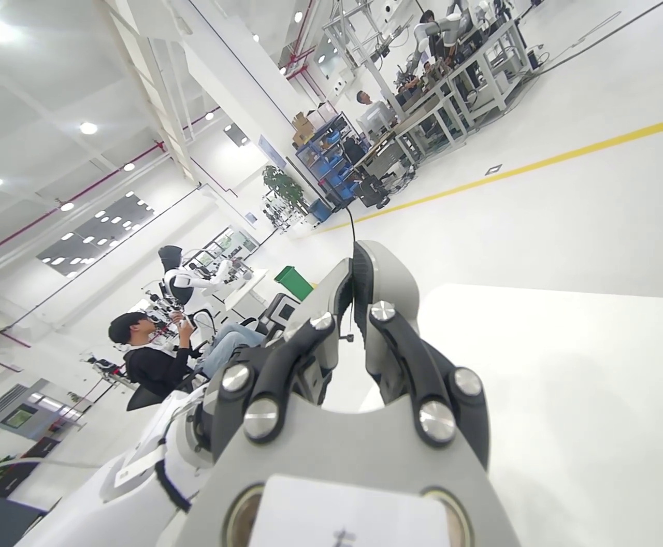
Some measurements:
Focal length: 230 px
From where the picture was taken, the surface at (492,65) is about 121.6in away.
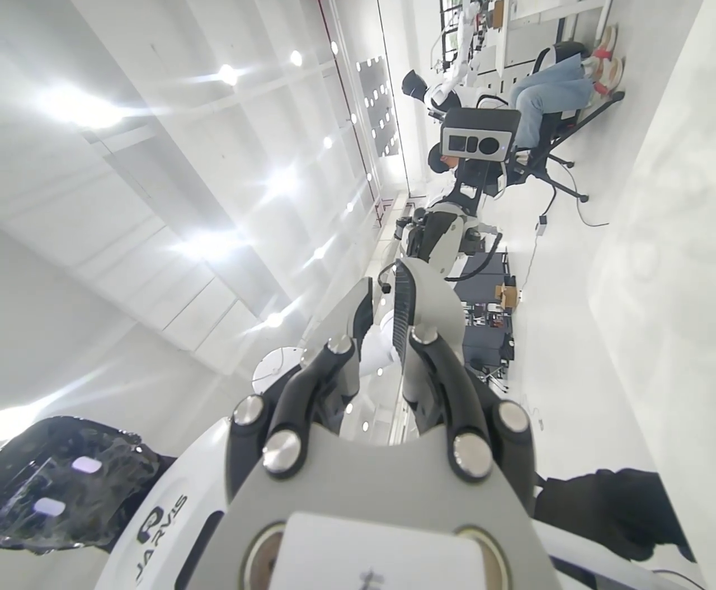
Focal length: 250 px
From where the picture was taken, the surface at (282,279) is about 166.2in away.
